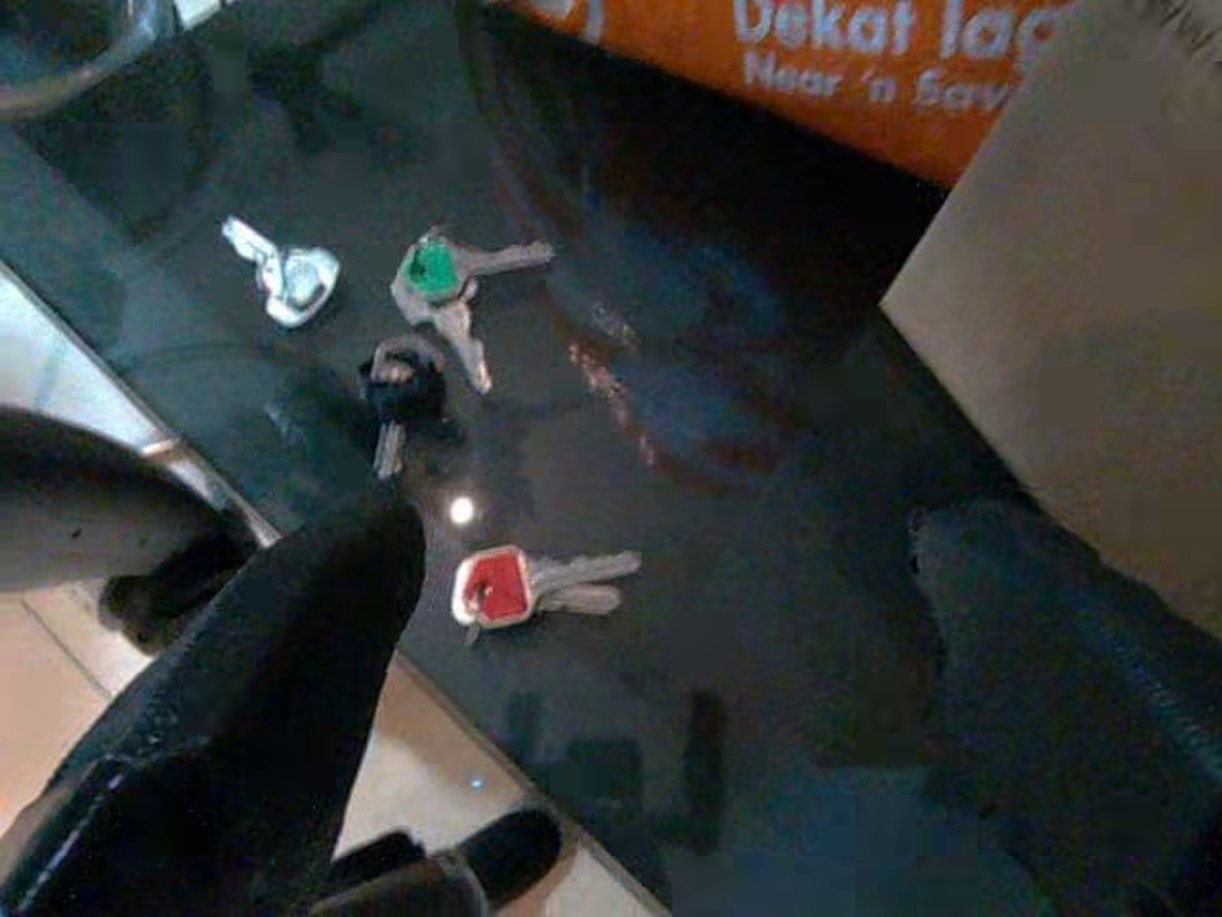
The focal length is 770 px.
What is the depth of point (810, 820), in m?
0.20
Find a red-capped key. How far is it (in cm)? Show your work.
Pixel: (503, 583)
Edge pixels: (452, 601), (641, 561)
Span in pixels = sqrt((641 - 452)**2 + (601 - 561)**2) = 193 px
True span ~ 5.5 cm
Distance = focal length * true span / span in pixels = 770 * 5.5 / 193 = 21.9 cm
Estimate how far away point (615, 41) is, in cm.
28.5
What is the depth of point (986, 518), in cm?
8.9
